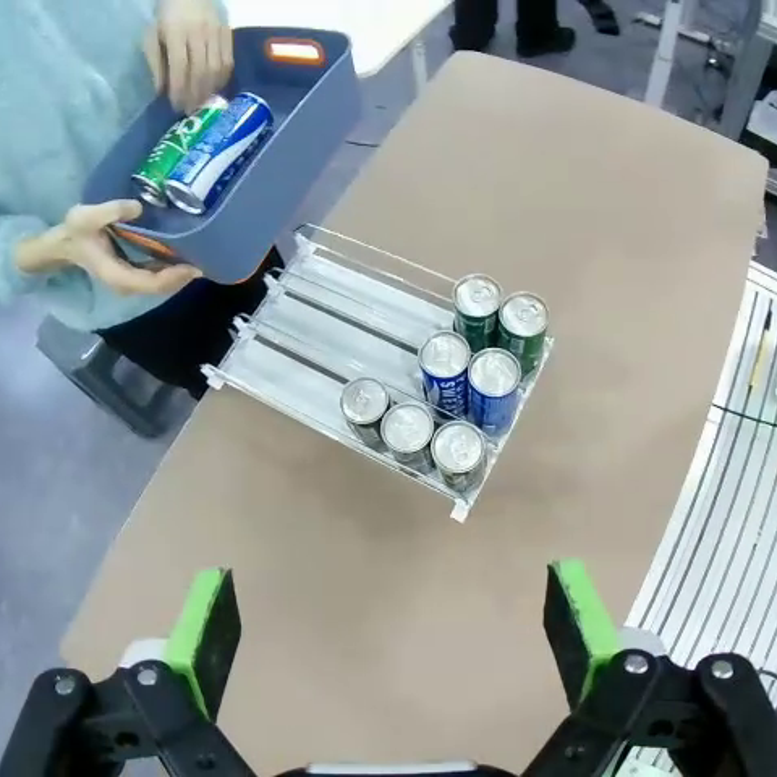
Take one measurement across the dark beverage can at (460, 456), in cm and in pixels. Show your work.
Real size ≈ 5.0 cm
Edges: (433, 456), (484, 456)
Size in pixels = 484 − 433 = 51 px
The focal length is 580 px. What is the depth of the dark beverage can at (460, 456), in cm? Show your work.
Depth = focal length × real size ÷ size in pixels = 580 × 5.0 ÷ 51 = 56.9 cm
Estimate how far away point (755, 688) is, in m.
0.081
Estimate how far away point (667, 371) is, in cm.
68.2
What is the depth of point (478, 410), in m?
0.599
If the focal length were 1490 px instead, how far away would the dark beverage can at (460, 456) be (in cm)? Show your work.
Depth = focal length × real size ÷ size in pixels = 1490 × 5.0 ÷ 51 = 146.1 cm
